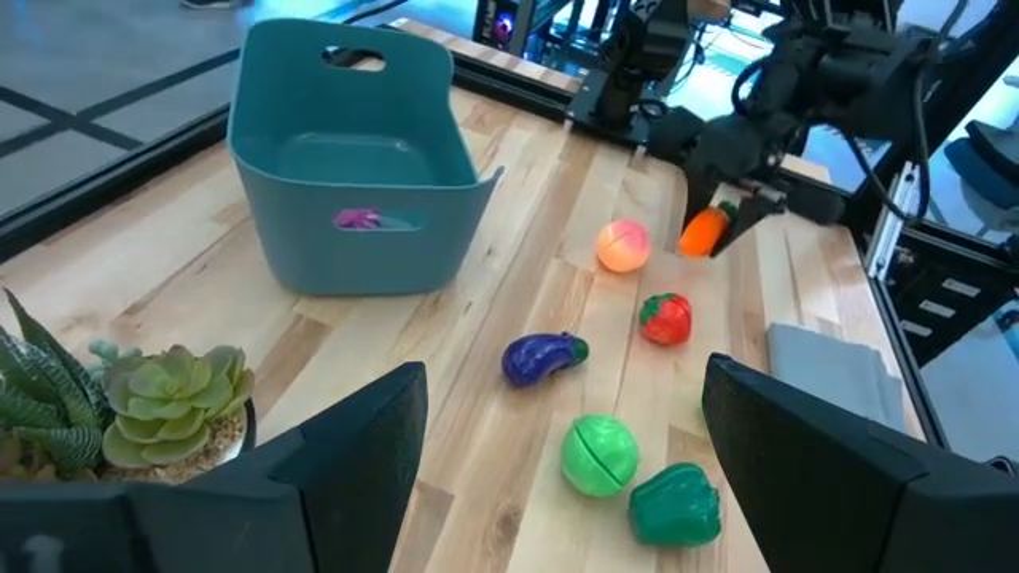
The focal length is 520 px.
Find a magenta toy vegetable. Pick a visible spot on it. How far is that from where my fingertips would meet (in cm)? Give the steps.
Where the fingertips would meet: at (562, 382), depth ≈ 11.0 cm
Magenta toy vegetable: at (543, 352), depth ≈ 38.2 cm
Ahead = object depth - fingertip depth = 38.2 - 11.0 = 27.2 cm
Right of the fingertips ≈ 1.1 cm
Down from the fingertips ≈ 2.6 cm
Straight-line distance = √(ahead² + right² + down²) = √(27.2² + 1.1² + 2.6²) = 27.3 cm
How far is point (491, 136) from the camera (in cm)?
66.5
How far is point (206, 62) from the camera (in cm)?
237.0
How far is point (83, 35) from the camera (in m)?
2.284
